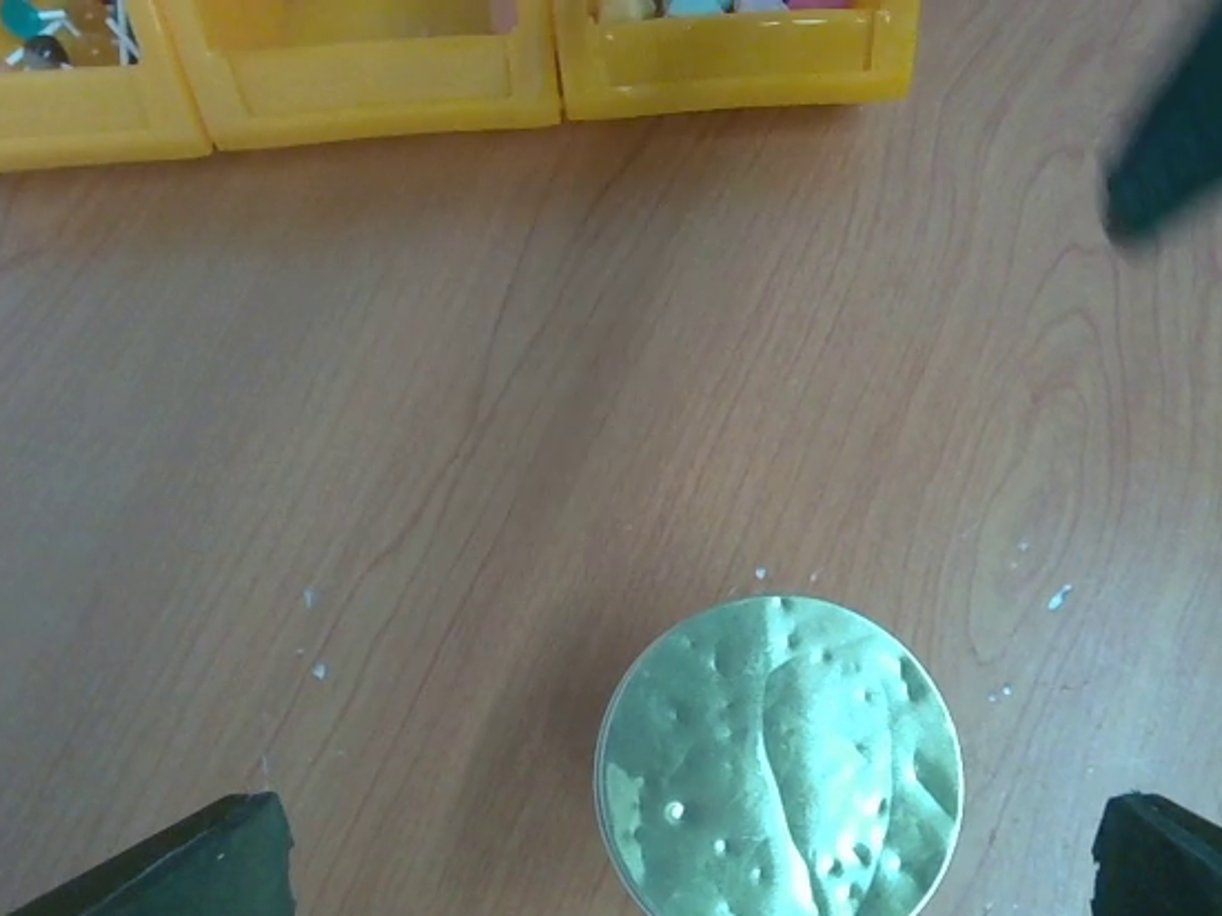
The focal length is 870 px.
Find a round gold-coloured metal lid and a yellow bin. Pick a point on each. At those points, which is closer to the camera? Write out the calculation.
Round gold-coloured metal lid: pixel (779, 777), depth ≈ 19.5 cm
Yellow bin: pixel (287, 72), depth ≈ 28.7 cm
Depths: 19.5 < 28.7
Answer: round gold-coloured metal lid
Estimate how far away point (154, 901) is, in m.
0.07
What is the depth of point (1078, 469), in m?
0.29
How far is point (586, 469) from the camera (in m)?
0.29
